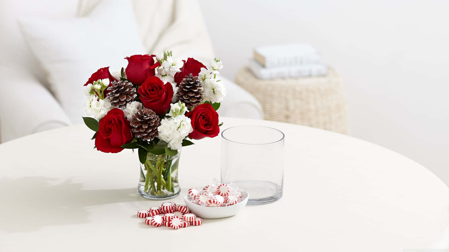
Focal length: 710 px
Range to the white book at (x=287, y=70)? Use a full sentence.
The white book at (x=287, y=70) has a depth from the camera of 2.66 m.

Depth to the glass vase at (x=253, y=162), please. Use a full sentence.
The camera sees the glass vase at (x=253, y=162) at a depth of 1.31 m.

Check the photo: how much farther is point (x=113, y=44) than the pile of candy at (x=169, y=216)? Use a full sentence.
Compared with the pile of candy at (x=169, y=216), point (x=113, y=44) is farther from the lens by 1.04 m.

